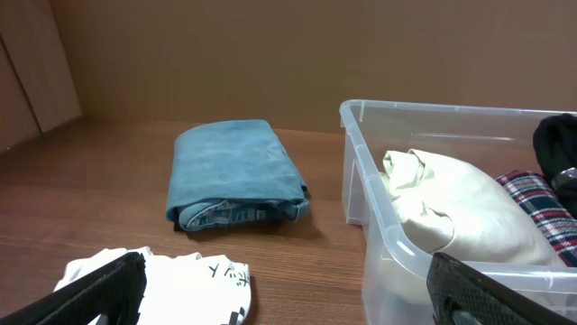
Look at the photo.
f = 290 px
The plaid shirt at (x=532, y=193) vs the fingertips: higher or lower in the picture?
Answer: The plaid shirt at (x=532, y=193) is higher in the picture.
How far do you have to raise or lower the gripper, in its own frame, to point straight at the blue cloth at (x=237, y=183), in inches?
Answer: Move the gripper 4.1 inches down.
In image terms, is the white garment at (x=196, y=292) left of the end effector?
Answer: yes
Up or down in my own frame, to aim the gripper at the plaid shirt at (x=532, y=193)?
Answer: You'd move down.
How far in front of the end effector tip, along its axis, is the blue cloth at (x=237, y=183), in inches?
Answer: Close to 9.2 inches.
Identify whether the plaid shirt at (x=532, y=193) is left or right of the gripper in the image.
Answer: Right.
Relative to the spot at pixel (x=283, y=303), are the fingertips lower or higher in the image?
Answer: In the image, the fingertips appear higher than the spot at pixel (x=283, y=303).
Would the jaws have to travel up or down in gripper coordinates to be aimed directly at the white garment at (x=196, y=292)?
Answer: The gripper should go down.
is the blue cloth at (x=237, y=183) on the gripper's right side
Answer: no
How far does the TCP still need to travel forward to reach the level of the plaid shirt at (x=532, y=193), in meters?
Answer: The plaid shirt at (x=532, y=193) is 0.214 meters ahead.
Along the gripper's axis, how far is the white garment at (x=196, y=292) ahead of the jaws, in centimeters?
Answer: 10.0 centimeters ahead.
